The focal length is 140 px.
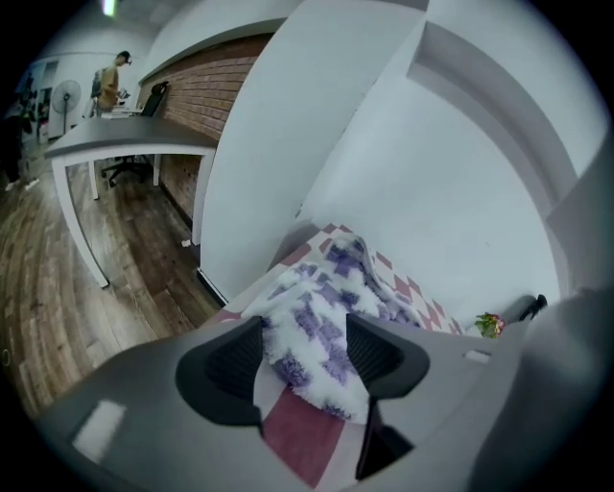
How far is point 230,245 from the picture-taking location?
1.789ft

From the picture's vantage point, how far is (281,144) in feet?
1.084

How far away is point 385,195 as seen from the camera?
434 millimetres

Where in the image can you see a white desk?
[124,145]

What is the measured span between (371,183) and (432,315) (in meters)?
0.443

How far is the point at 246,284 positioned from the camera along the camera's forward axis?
0.583 meters

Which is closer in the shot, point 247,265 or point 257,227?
point 257,227

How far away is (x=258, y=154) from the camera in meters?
0.366

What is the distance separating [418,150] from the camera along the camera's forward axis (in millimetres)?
341

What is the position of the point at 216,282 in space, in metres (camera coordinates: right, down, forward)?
(-0.504, 0.206, 0.713)

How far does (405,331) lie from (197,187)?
1039 mm

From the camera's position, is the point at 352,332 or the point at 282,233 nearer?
the point at 352,332

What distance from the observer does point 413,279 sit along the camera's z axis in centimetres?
47.2

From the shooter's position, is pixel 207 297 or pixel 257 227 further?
pixel 207 297

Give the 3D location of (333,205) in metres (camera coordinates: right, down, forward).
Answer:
(0.096, -0.151, 0.518)

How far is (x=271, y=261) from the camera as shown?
1.556 feet

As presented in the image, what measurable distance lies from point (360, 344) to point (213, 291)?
0.900m

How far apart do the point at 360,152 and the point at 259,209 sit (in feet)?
1.251
